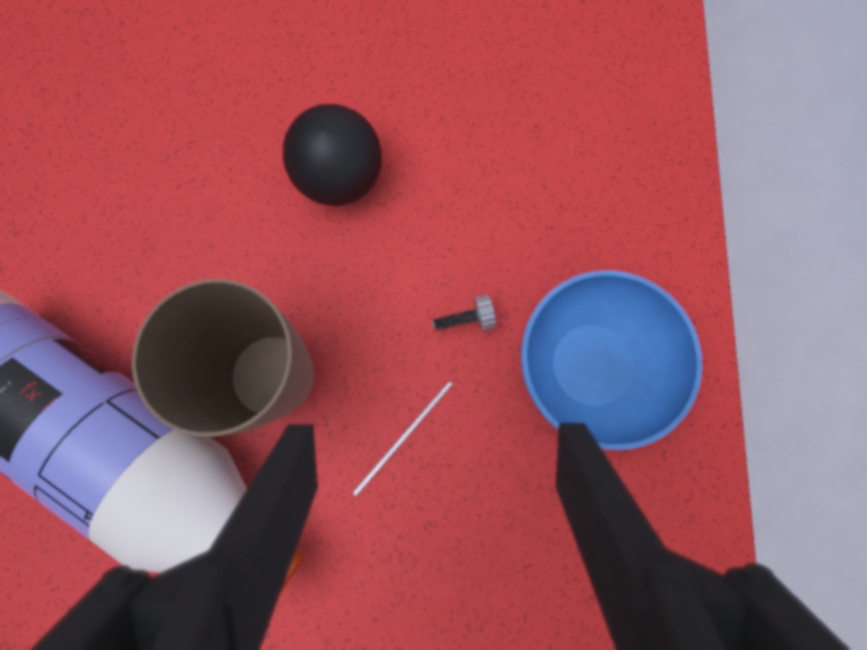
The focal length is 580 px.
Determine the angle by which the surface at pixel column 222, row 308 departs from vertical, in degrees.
5 degrees

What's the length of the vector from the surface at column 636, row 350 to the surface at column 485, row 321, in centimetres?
8.6 centimeters

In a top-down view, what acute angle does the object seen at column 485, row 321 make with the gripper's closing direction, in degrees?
13 degrees

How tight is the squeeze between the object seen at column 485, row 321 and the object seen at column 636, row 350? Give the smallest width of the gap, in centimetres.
1.7 centimeters

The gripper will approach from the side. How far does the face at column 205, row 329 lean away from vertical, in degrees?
6 degrees

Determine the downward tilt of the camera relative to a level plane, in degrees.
80 degrees

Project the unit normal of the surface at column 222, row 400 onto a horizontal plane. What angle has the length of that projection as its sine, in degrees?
82 degrees

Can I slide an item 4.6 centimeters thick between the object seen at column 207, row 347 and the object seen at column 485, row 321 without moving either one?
Yes

